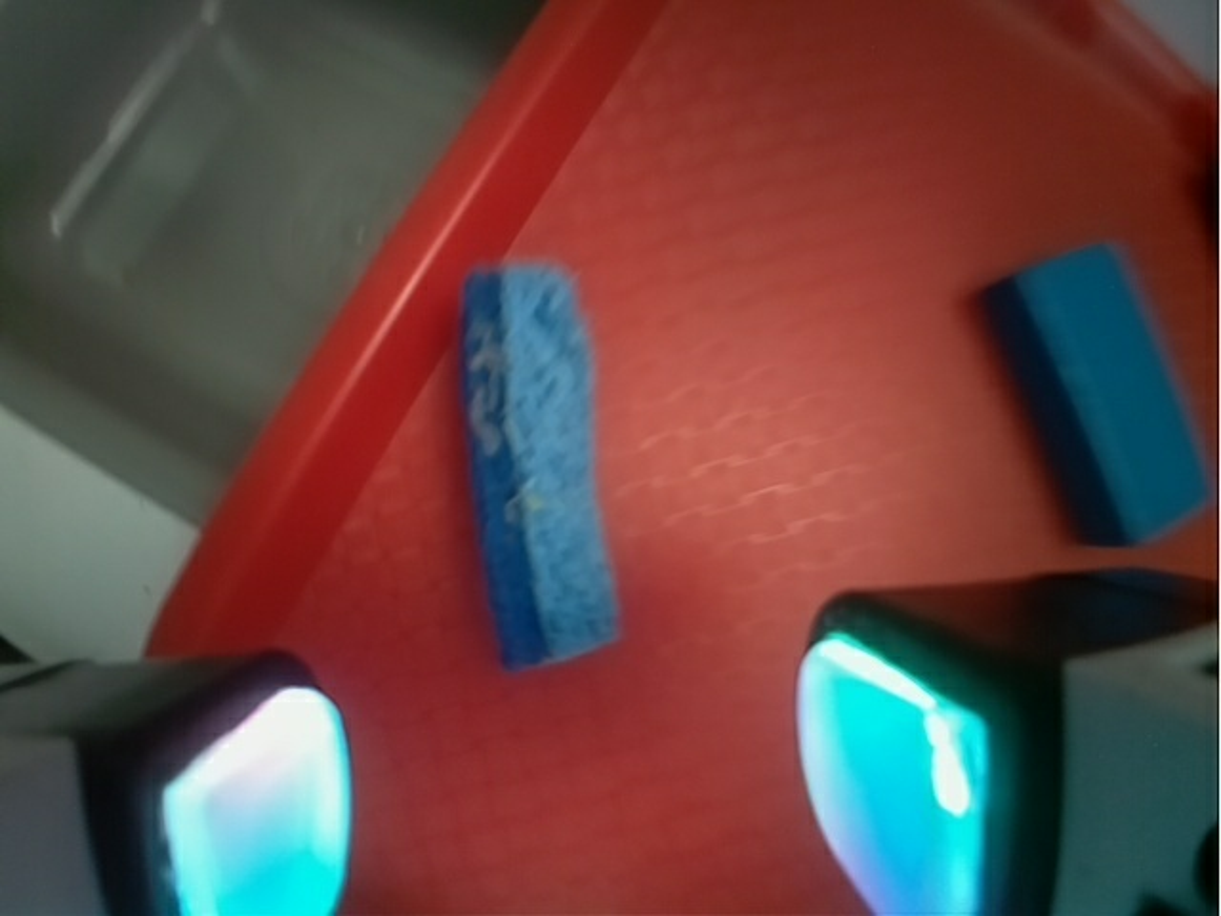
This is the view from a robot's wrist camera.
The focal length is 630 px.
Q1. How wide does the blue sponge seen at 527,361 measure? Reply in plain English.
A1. About 21 mm, judging by the image.

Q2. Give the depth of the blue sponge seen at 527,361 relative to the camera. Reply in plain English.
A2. Roughly 109 mm from the viewpoint.

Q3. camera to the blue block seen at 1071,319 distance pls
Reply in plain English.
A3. That's 126 mm.

